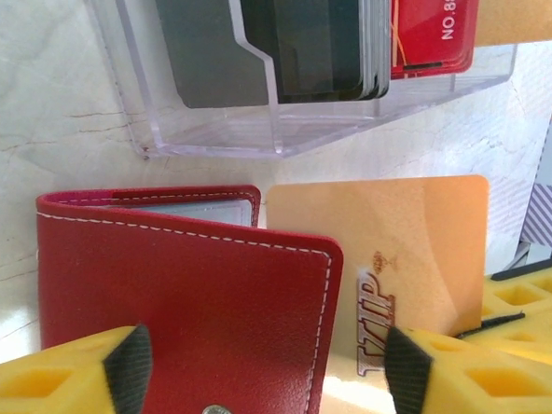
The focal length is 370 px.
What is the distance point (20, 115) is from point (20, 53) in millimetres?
15

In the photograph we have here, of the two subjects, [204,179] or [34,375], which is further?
[204,179]

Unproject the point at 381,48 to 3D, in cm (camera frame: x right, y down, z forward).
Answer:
(2.5, -3.8, 8.9)

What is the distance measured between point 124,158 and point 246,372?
0.070 meters

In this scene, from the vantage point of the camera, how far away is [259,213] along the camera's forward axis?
0.147 meters

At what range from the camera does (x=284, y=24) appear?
0.085 metres

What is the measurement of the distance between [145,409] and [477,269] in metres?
0.092

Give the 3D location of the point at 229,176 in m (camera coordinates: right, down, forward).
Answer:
(-0.018, -0.011, 0.138)

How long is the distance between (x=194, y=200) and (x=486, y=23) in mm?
108

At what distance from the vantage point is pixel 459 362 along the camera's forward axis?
7.0 centimetres

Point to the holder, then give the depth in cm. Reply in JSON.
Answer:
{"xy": [186, 300], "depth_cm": 8.5}

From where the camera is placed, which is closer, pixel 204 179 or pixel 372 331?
pixel 372 331

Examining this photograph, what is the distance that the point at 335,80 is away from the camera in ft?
0.288

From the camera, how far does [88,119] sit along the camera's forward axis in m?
0.100

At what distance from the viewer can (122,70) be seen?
0.102 m

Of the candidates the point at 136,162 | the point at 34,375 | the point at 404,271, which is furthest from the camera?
the point at 136,162

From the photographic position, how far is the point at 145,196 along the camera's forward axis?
0.364ft

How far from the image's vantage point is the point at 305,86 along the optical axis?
3.58 inches
